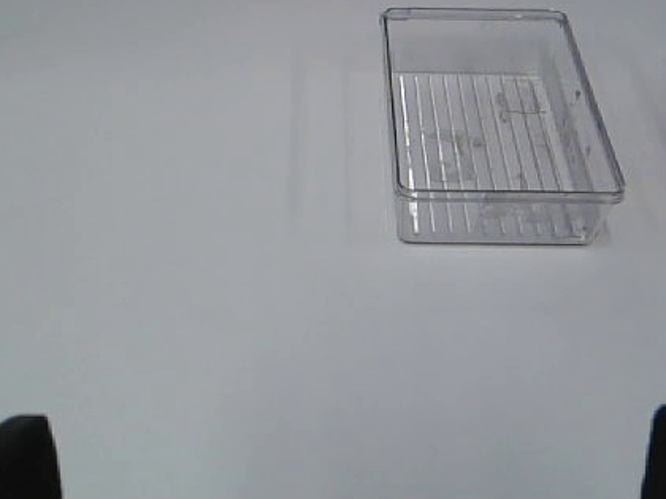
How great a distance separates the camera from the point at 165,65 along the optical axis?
23.33 inches

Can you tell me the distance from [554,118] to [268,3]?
0.834 feet

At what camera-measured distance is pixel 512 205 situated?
0.462 meters

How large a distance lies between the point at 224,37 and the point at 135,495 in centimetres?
37.7

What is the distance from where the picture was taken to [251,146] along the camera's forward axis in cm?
53.6

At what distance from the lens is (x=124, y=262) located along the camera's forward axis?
1.525 ft

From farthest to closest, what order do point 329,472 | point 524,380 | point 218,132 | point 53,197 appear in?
1. point 218,132
2. point 53,197
3. point 524,380
4. point 329,472

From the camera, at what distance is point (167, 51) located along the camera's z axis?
0.605 meters

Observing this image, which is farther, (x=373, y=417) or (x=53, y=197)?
(x=53, y=197)

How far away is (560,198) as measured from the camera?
45.4cm

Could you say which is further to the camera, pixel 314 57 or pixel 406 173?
pixel 314 57

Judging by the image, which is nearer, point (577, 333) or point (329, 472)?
point (329, 472)

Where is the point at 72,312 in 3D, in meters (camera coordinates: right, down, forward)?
(-0.145, 0.035, 0.440)

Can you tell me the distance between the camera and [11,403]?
1.317 ft

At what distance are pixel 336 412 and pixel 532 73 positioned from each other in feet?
1.082

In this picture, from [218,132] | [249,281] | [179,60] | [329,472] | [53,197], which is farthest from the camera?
[179,60]

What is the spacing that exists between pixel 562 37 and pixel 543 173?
0.105 metres

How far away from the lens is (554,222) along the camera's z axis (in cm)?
47.5

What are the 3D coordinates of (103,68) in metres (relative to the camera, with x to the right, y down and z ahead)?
(-0.169, -0.134, 0.587)

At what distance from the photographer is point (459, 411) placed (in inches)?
15.90

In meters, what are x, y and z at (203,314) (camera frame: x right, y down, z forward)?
(-0.073, 0.037, 0.441)

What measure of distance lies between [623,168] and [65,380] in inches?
14.94

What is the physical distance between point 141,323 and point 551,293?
0.236m
